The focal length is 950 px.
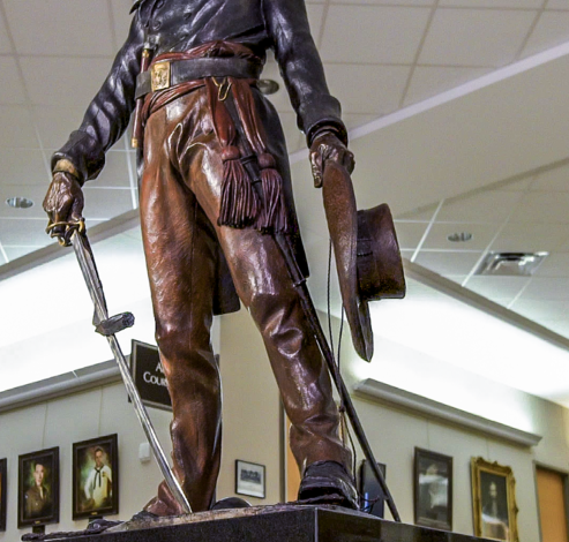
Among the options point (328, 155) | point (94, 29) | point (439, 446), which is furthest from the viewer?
point (439, 446)

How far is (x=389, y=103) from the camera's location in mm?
7150

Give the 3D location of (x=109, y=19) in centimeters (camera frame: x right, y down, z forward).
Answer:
(-114, -163, 622)

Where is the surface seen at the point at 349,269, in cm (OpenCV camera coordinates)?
(14, 0, 202)

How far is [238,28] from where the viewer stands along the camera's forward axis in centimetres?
247

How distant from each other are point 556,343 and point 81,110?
744cm

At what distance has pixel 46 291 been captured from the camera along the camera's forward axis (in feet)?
34.0

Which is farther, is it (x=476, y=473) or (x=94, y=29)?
(x=476, y=473)

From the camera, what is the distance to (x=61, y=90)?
22.8 feet

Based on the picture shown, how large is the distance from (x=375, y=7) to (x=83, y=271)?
13.8 feet

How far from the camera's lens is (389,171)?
7896 millimetres

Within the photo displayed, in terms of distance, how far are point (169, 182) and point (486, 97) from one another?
194 inches

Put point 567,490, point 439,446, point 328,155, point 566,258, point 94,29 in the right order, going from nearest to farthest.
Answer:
point 328,155 → point 94,29 → point 566,258 → point 439,446 → point 567,490

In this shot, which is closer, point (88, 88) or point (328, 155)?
point (328, 155)

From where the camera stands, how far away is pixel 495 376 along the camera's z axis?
44.5 feet

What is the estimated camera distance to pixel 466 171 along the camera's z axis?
7909 mm

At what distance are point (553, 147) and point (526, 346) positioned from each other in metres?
5.34

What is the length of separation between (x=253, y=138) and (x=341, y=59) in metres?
4.53

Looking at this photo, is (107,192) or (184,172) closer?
(184,172)

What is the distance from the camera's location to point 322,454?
2033 millimetres

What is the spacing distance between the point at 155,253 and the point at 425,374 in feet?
33.5

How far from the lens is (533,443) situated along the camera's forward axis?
13.5 meters

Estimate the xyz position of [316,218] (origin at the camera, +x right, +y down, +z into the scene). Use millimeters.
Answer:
(291, -473, 8665)
